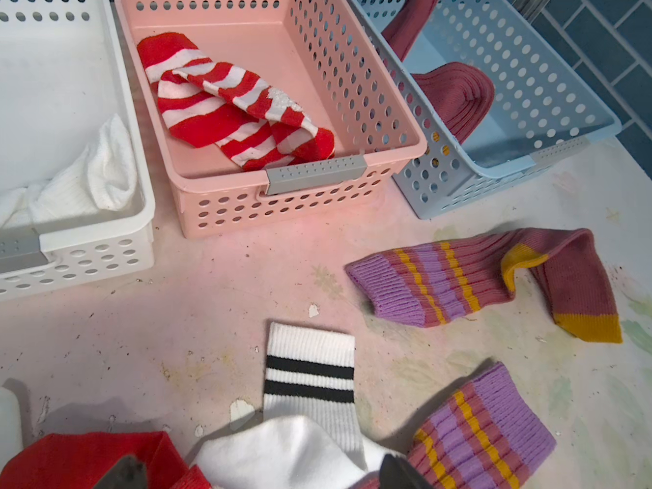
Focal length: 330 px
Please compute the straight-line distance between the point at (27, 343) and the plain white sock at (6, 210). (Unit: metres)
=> 0.093 m
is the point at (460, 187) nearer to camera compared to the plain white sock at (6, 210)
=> nope
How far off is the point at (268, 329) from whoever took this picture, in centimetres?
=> Looks like 26.3 cm.
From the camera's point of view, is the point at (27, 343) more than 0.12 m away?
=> yep
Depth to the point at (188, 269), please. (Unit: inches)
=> The depth is 10.2 in.
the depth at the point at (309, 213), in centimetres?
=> 32.4 cm from the camera.
